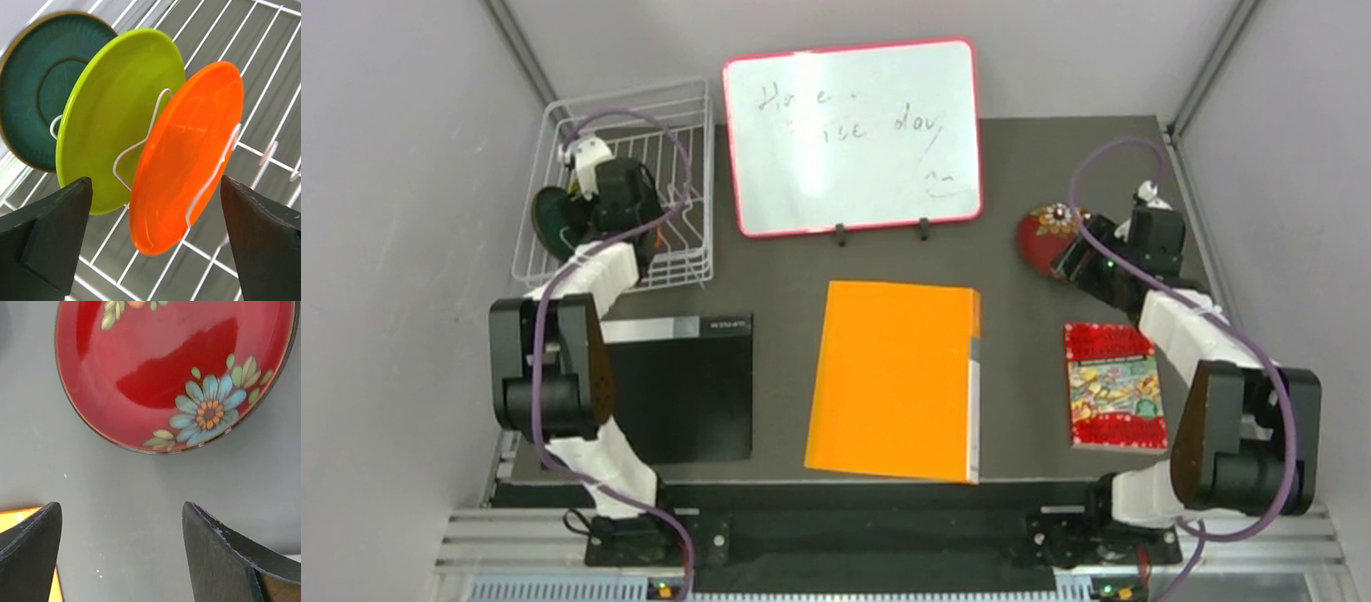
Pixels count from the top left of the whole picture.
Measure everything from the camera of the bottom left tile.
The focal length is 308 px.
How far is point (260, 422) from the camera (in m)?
0.188
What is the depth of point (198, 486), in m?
0.209
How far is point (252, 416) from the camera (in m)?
0.189
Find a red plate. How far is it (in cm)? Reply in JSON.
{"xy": [176, 346], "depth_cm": 19.7}
